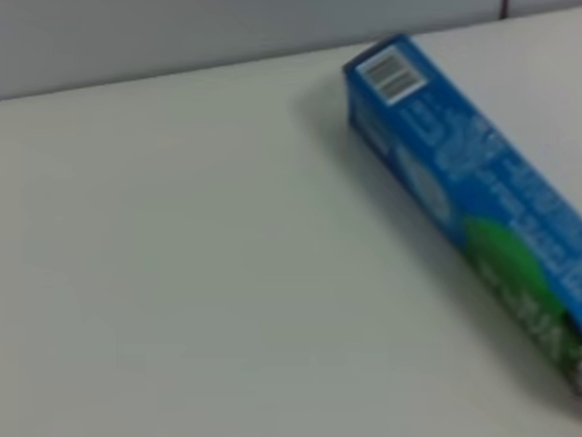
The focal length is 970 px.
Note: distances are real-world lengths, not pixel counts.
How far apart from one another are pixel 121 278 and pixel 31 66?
0.166 meters

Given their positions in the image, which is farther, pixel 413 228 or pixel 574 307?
pixel 413 228

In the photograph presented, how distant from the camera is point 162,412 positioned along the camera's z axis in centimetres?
51.9

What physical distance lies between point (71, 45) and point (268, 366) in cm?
24.9

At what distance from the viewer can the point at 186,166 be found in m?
0.608

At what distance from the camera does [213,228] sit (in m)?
0.580

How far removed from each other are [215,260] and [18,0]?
0.649 feet

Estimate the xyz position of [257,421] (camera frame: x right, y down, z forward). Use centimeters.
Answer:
(-1.8, 10.6, 51.2)

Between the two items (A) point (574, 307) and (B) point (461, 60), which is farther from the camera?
(B) point (461, 60)

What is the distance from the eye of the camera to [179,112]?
2.073 feet

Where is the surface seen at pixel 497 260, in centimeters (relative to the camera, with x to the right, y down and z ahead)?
(10.6, 2.2, 50.6)

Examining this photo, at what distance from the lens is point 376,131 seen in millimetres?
567

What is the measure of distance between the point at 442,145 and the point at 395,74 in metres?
0.053

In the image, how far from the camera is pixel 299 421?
510 millimetres

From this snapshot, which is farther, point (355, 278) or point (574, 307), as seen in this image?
point (355, 278)

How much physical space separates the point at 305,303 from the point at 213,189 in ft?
0.324

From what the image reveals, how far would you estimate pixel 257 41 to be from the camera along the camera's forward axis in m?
0.641

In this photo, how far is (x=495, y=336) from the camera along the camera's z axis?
52.7cm

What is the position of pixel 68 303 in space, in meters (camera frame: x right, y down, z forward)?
(-0.128, 0.049, 0.561)

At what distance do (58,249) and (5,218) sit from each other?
44 mm

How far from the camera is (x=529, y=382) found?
51.1cm
